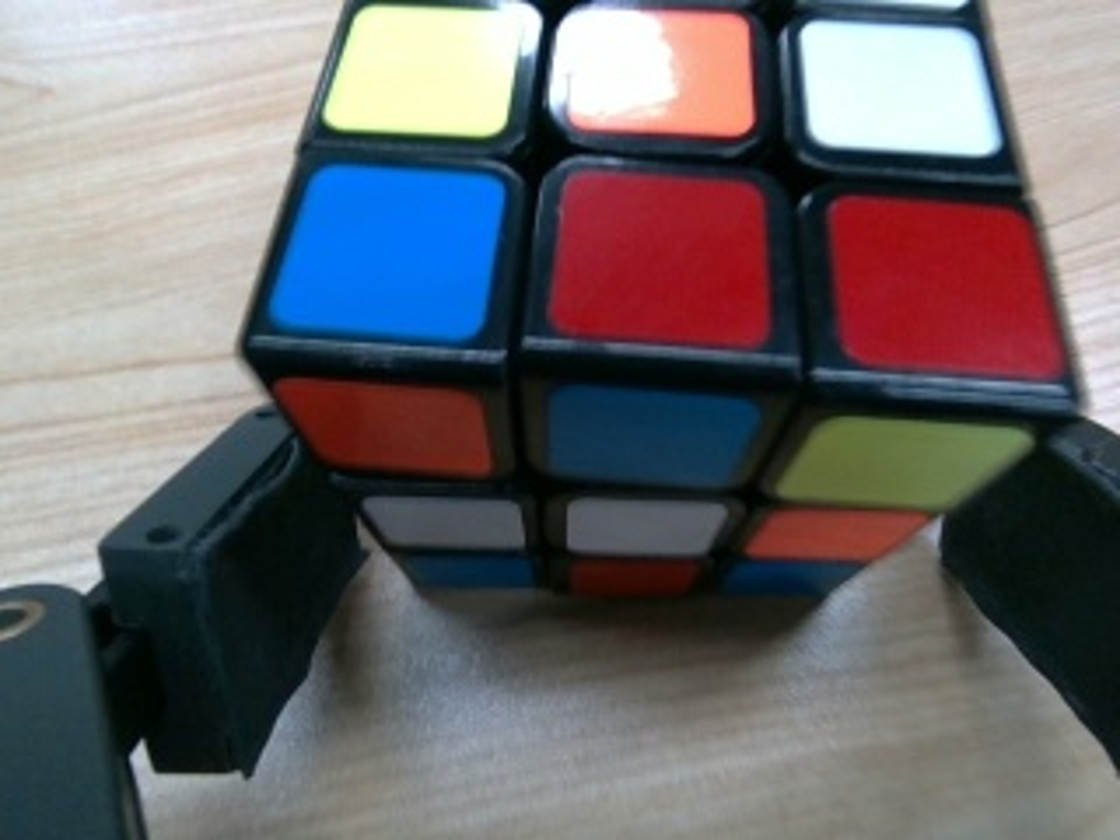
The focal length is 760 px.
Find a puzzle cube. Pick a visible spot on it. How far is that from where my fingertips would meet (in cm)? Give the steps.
Where the fingertips would meet: at (641, 433), depth ~ 11.2 cm
Puzzle cube: at (656, 295), depth ~ 4.8 cm
Forward = object depth - fingertip depth = 4.8 - 11.2 = -6.4 cm
Right of the fingertips ~ -0.5 cm
Down from the fingertips ~ -1.0 cm
Distance = sqrt(forward**2 + right**2 + down**2) = sqrt((-6.4)**2 + (-0.5)**2 + (-1.0)**2) = 6.5 cm
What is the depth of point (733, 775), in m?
0.090
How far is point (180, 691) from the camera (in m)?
0.065
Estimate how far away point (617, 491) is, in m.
0.060
